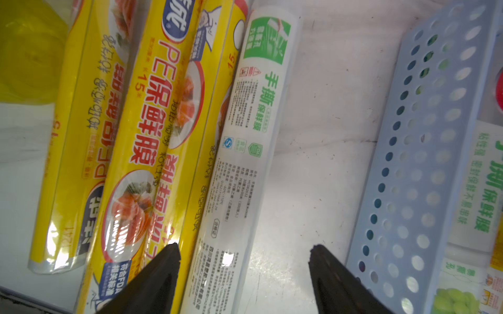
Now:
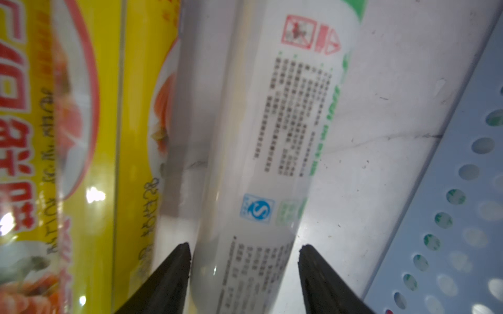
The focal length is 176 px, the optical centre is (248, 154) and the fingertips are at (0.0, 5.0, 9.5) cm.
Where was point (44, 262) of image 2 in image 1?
[150, 188]
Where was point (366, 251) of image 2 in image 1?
[342, 222]
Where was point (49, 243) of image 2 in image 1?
[154, 178]
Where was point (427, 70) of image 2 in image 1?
[360, 104]
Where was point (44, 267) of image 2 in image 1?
[149, 192]
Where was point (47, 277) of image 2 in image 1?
[148, 200]
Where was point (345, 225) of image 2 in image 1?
[325, 199]
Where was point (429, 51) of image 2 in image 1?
[359, 94]
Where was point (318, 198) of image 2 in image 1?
[304, 178]
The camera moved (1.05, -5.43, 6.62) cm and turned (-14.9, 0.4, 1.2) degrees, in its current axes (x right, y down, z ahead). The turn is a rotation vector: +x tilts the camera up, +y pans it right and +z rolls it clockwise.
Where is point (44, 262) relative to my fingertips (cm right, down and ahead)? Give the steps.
Same point in image 1: (150, 188)
Lens distortion: small
Without the rotation = (150, 188) rotated by (14.9, -0.4, -1.2) degrees = (150, 144)
Shift in y = 144 - 262 = -118 px
Pixels from centre = 144 - 154 = -10 px
Depth = (focal length * move down - pixels from centre * move ahead) / shift = (176 * (-5.43) - (-10) * 6.62) / (-118) = (-955.68 - (-66.2)) / (-118) = -889.48 / (-118) = 7.5 cm
Right of the camera ~ -8.8 cm
Down from the camera ~ 4.3 cm
From the fingertips = (right, down, depth) - fingertips = (-8.8, 4.3, 7.5) - (0.0, 5.0, 9.5) = (-8.8, -0.7, -2.0) cm
Between the fingers? no
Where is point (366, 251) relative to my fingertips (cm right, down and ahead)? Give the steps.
Same point in image 1: (342, 222)
Lens distortion: small
Without the rotation = (342, 222) rotated by (14.9, -0.4, -1.2) degrees = (336, 171)
Shift in y = 171 - 251 = -80 px
Pixels from centre = 171 - 154 = 17 px
Depth = (focal length * move down - pixels from centre * move ahead) / shift = (176 * (-5.43) - 17 * 6.62) / (-80) = (-955.68 - 112.54) / (-80) = -1068.22 / (-80) = 13.4 cm
Right of the camera ~ 9.1 cm
Down from the camera ~ 7.0 cm
From the fingertips = (right, down, depth) - fingertips = (9.1, 7.0, 13.4) - (0.0, 5.0, 9.5) = (9.1, 2.0, 3.9) cm
Between the fingers? no
